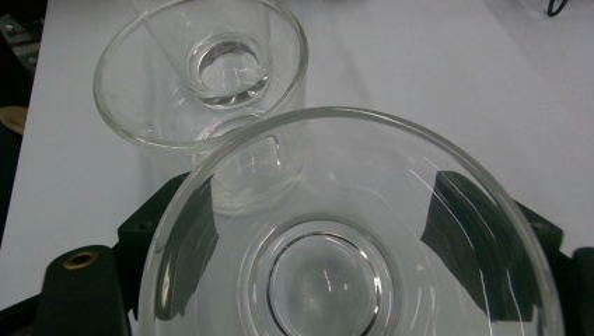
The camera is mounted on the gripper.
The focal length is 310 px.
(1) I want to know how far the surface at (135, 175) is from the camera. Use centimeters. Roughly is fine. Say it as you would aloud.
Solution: Eighteen centimetres.
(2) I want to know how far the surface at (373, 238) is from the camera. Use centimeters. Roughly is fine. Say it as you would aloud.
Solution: Twelve centimetres.
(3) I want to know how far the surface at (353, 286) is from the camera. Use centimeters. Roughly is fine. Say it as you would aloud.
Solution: Eleven centimetres.
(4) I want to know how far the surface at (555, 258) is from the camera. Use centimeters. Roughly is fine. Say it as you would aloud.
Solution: Six centimetres.
